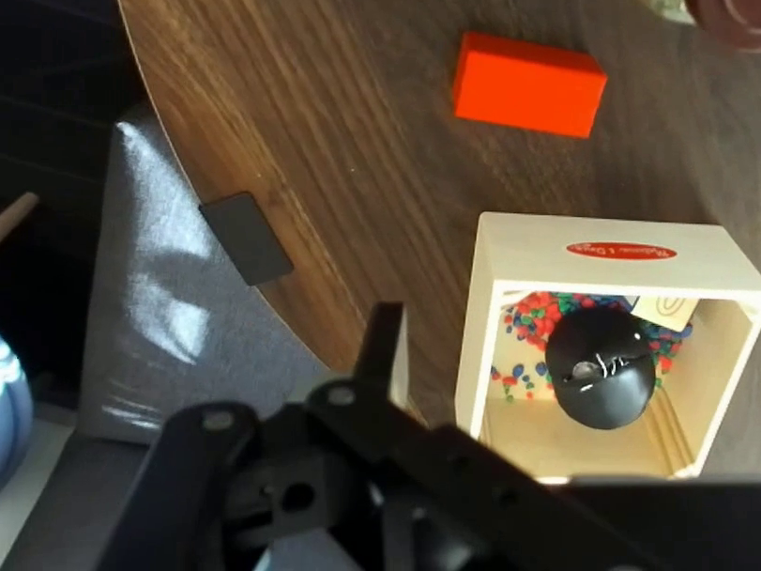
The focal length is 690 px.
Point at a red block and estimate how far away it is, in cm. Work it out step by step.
Position in the image: (530, 87)
Edges: (455, 73), (600, 98)
Apparent size = √((600 − 455)² + (98 − 73)²) = 147 px
True size ≈ 6.2 cm
Depth = focal length × true size / apparent size = 690 × 6.2 / 147 = 29.1 cm
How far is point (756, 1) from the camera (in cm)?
19.5
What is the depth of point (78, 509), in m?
1.183
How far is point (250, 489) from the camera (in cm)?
10.4
